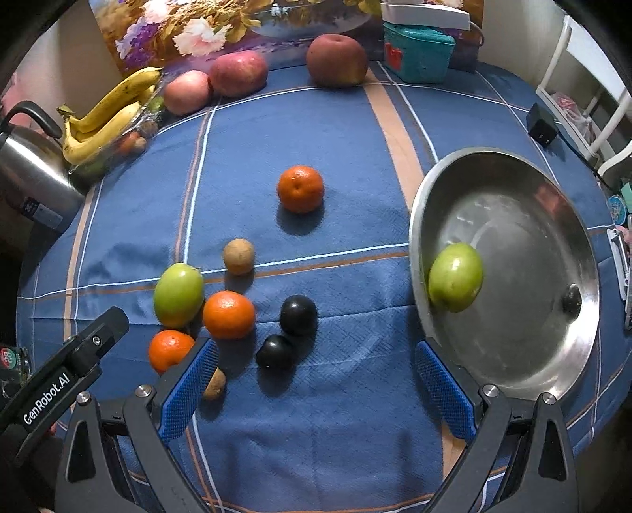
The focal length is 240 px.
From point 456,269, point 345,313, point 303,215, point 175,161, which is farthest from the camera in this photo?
point 175,161

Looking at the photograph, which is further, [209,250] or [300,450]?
[209,250]

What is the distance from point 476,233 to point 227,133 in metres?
0.275

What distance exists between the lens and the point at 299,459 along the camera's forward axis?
0.459 ft

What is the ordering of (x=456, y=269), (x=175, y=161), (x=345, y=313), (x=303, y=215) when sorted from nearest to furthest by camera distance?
(x=456, y=269) → (x=345, y=313) → (x=303, y=215) → (x=175, y=161)

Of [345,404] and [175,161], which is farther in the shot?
[175,161]

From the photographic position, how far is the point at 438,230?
0.172 m

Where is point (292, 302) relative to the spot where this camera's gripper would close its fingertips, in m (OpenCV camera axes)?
(-0.015, -0.017, 0.023)

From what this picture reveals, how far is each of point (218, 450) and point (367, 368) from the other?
0.139 metres

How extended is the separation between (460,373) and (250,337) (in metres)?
0.141

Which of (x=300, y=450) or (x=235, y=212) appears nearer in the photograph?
(x=300, y=450)

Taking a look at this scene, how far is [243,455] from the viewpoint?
0.143 m

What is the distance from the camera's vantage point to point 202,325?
0.577 feet

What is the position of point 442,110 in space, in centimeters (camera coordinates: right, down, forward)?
(15.4, -19.4, 21.4)

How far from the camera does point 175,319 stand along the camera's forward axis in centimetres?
15.6

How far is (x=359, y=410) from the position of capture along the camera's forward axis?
0.148 m

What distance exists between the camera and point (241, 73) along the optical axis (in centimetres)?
21.5

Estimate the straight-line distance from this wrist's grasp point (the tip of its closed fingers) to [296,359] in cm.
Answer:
4.2

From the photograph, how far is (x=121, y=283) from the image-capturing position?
19.5 cm

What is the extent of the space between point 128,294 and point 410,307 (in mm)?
257

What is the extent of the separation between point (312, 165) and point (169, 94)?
9.60 inches

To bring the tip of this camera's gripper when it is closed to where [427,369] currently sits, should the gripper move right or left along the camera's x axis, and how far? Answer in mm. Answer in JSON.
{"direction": "right", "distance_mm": 50}

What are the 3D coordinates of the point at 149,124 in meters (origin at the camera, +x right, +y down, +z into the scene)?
(-0.231, -0.204, 0.233)

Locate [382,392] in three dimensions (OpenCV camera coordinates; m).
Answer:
(0.047, 0.084, 0.150)

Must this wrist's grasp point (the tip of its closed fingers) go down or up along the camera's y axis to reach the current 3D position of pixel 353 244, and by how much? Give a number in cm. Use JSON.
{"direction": "up", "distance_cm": 5.6}

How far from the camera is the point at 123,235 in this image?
21.1 cm

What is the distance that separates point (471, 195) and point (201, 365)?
0.238 meters
